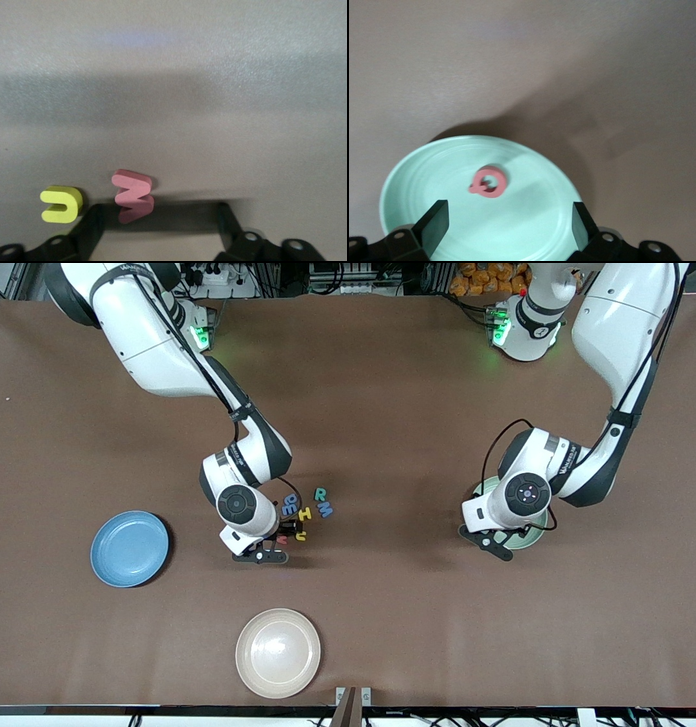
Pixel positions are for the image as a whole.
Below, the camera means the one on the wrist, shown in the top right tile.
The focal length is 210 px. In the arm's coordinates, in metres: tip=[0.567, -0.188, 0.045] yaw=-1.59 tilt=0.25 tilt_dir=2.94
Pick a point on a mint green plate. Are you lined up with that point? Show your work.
Mint green plate: at (414, 179)
Going straight down, the gripper lands at: (515, 180)
Offset right in the image ≈ -0.101 m
Offset up in the image ≈ 0.003 m
Image right, in the arm's axes = (cos(yaw), sin(yaw)) = (cos(-1.59), sin(-1.59)) = (-0.019, -1.000)
Image up, in the arm's axes = (-sin(yaw), cos(yaw)) = (1.000, -0.019)
Move = offset right × image right + offset up × image up = -0.101 × (-0.019, -1.000) + 0.003 × (1.000, -0.019) = (0.005, 0.101) m
Target = tip + move = (0.567, -0.188) + (0.005, 0.101) = (0.572, -0.087) m
Distance to move = √(0.005² + 0.101²) = 0.101 m
Lined up (within 0.02 m)? 0.101 ≥ 0.02, so no
